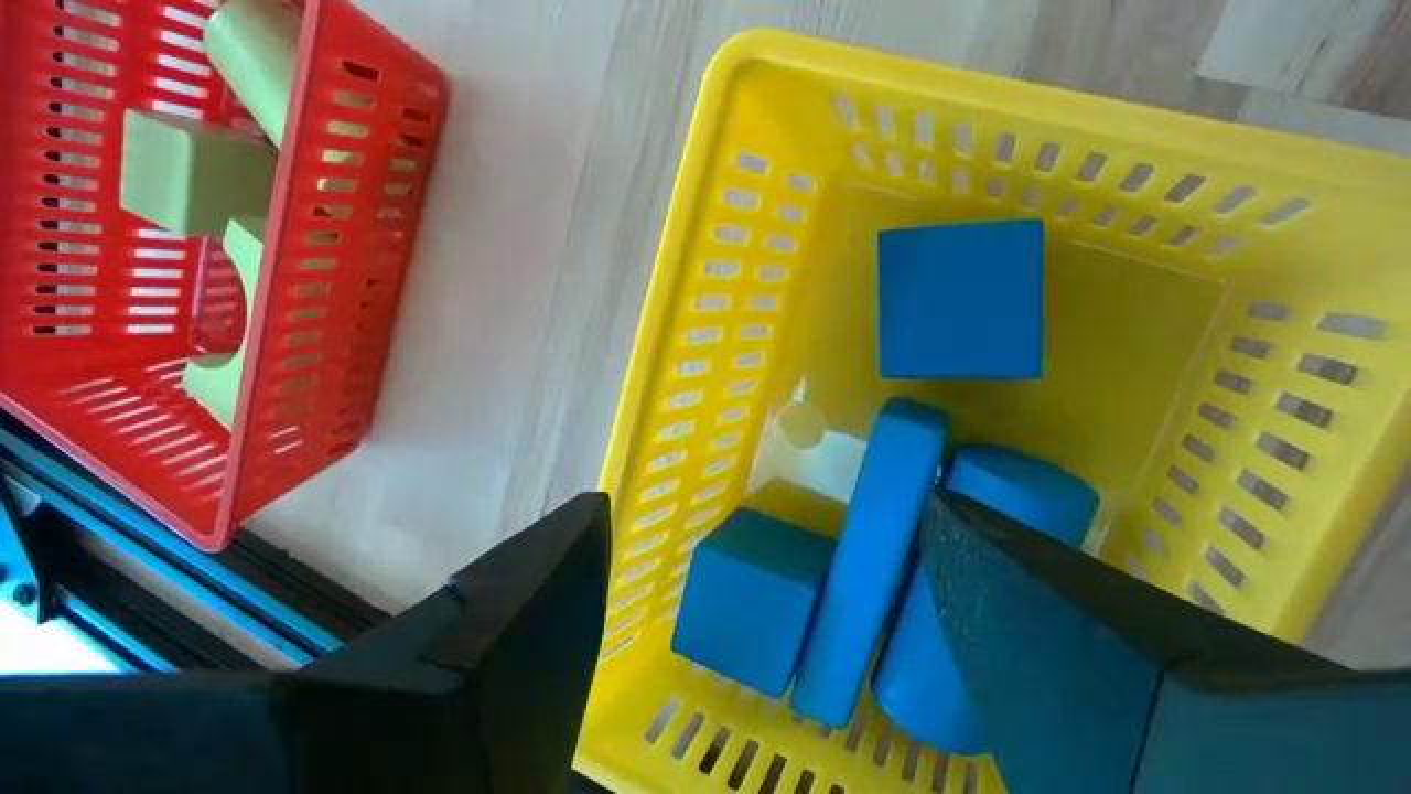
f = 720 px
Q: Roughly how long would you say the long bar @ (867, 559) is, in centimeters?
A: 7.8
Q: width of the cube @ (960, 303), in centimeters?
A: 3.0
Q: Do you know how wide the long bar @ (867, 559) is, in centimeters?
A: 1.5
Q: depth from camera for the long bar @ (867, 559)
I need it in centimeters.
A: 15.5
